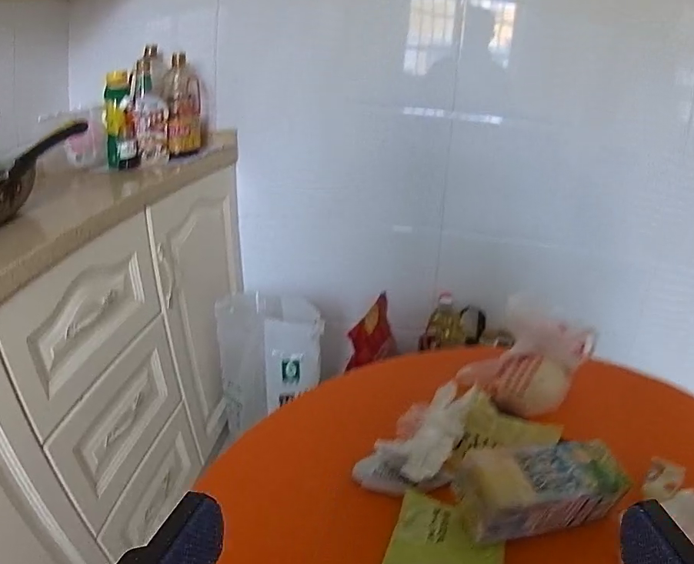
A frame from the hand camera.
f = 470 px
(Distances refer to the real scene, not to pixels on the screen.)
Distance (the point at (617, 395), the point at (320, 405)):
26.9 cm
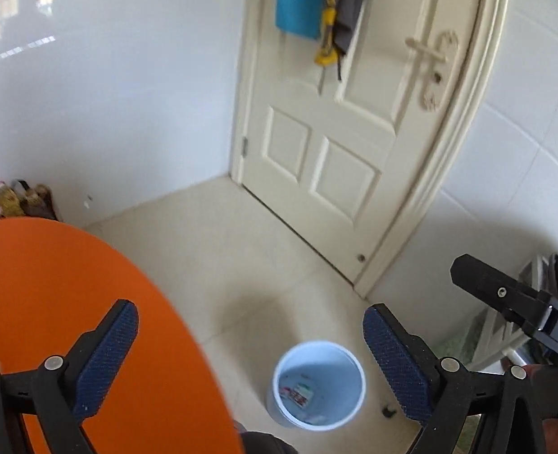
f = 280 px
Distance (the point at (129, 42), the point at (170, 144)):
45.8 cm
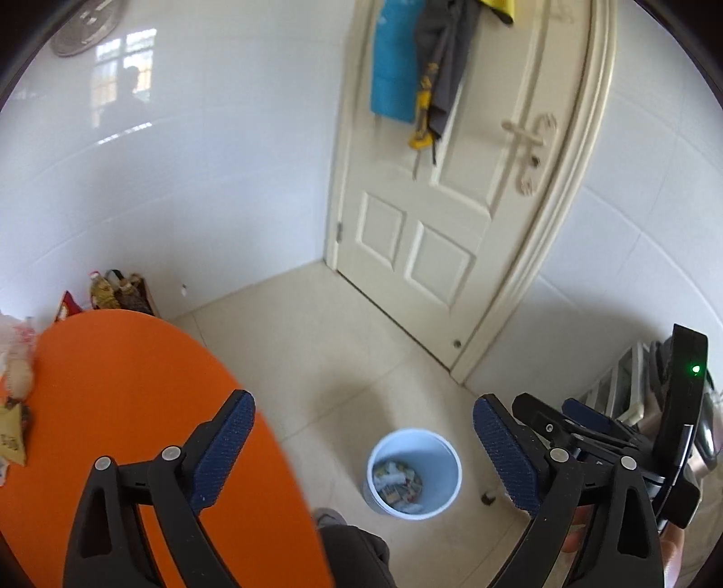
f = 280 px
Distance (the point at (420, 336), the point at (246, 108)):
110.4 cm
